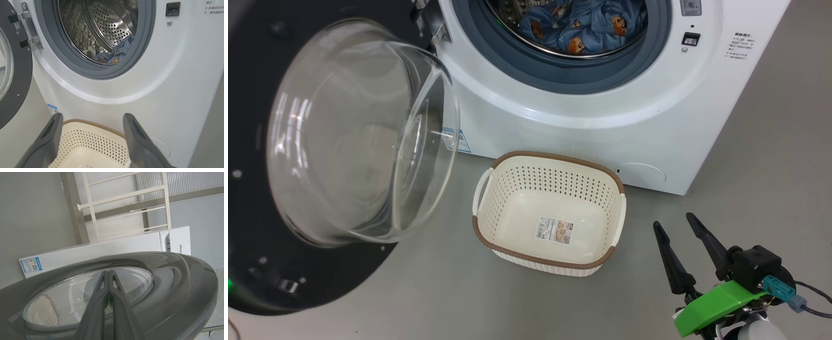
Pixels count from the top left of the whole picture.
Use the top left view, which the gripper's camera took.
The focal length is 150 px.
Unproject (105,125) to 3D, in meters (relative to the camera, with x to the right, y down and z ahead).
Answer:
(-0.021, 0.145, 0.522)

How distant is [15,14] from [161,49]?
0.397 metres

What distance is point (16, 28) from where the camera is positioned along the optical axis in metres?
0.403

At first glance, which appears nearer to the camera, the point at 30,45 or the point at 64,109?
the point at 30,45

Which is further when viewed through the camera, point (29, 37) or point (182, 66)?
point (29, 37)

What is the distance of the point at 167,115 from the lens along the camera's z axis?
1.248ft

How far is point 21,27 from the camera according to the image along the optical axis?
16.36 inches

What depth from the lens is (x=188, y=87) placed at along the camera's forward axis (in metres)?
0.319

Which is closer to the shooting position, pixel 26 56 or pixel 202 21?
pixel 202 21

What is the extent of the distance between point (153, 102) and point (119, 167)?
0.901 feet

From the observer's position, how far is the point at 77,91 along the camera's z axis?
507 mm

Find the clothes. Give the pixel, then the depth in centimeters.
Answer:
[118, 51], 53.4 centimeters

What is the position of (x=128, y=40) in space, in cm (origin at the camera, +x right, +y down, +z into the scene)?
(4.9, -13.6, 49.7)

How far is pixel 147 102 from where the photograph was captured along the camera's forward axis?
384 mm

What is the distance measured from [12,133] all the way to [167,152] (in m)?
0.670

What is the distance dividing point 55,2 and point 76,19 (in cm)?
18.7

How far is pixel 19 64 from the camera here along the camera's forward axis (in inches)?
16.85

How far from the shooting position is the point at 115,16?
0.662 meters
